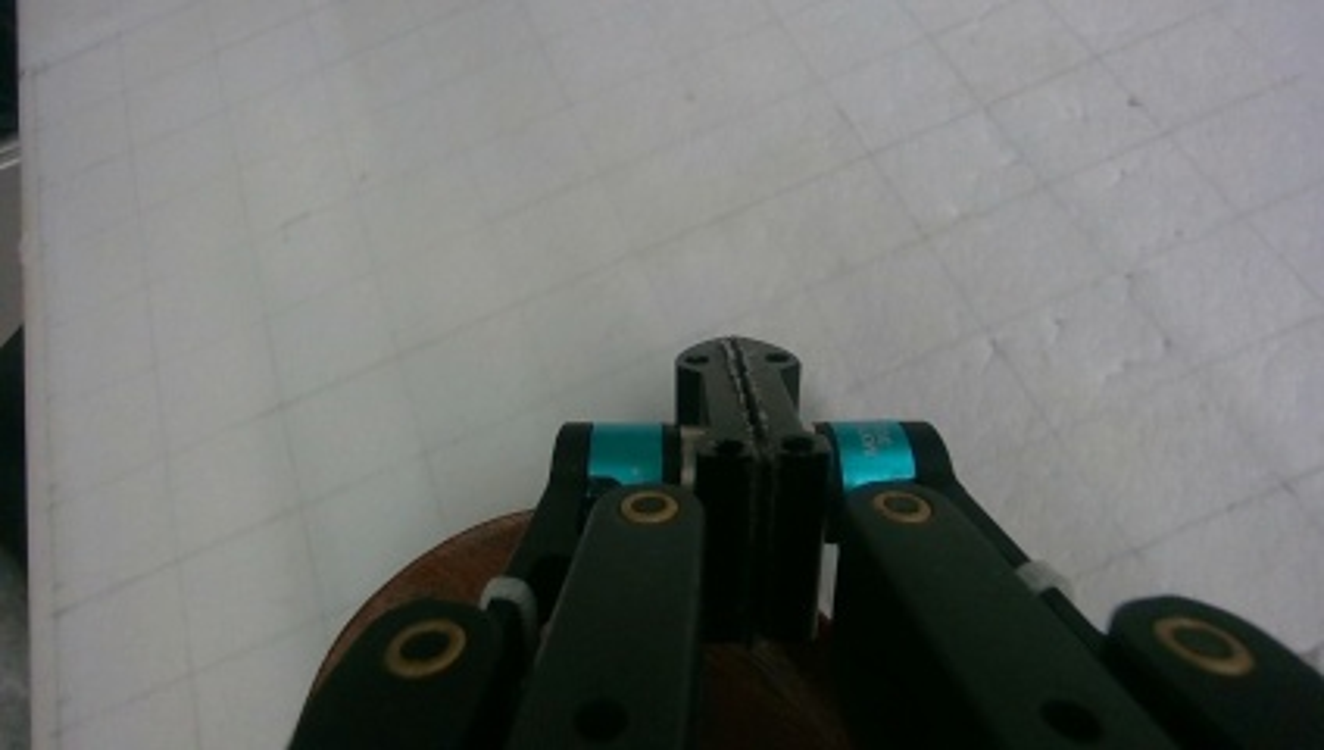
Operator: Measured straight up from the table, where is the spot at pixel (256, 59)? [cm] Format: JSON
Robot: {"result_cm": 0.0}
